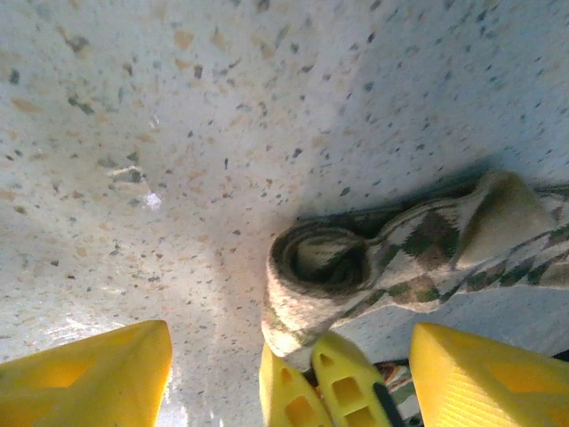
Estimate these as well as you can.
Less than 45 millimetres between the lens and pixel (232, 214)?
no
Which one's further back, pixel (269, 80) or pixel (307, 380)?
pixel (307, 380)
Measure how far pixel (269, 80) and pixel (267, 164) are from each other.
approximately 25 millimetres
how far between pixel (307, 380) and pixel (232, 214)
approximately 81 millimetres
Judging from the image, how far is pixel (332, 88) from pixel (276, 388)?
approximately 117 millimetres
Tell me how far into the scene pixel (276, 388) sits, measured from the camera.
approximately 141 millimetres
